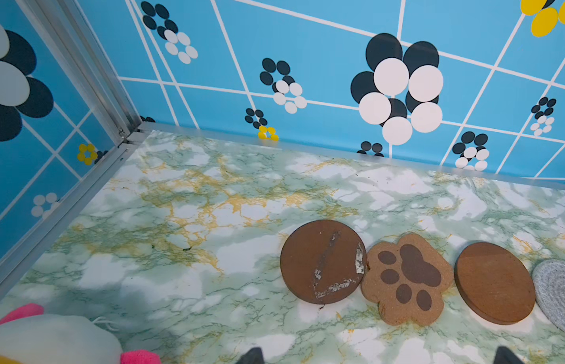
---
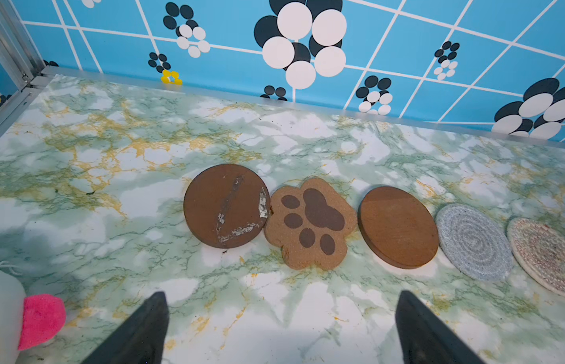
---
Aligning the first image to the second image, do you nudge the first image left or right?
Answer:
left
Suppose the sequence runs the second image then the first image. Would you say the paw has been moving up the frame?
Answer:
no
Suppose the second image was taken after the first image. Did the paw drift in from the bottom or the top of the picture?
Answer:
the bottom
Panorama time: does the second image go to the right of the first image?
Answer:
yes
